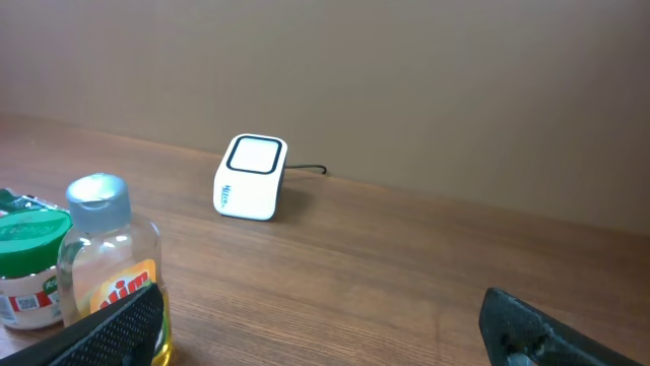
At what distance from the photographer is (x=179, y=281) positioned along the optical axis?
1.145ft

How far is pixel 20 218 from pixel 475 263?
0.499 m

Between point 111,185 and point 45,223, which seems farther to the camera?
point 45,223

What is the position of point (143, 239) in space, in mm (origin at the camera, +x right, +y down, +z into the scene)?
(-116, 37, 214)

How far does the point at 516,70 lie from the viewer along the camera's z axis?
50.7cm

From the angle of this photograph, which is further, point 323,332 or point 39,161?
point 39,161

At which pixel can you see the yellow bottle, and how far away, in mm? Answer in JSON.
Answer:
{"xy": [107, 253], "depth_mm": 196}

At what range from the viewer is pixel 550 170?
55.8 centimetres

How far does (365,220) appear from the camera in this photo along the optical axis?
0.509m

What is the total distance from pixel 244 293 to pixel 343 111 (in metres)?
0.366

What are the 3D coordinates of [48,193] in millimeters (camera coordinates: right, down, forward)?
(-393, 17, 469)

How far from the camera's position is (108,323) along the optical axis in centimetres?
7.1

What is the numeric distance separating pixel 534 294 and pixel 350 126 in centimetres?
37.4

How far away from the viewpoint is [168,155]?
2.101 feet

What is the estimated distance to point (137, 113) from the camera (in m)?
0.682

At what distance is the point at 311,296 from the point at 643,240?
59.5cm

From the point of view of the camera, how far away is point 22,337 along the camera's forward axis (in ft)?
0.892

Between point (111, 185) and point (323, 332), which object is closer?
point (111, 185)
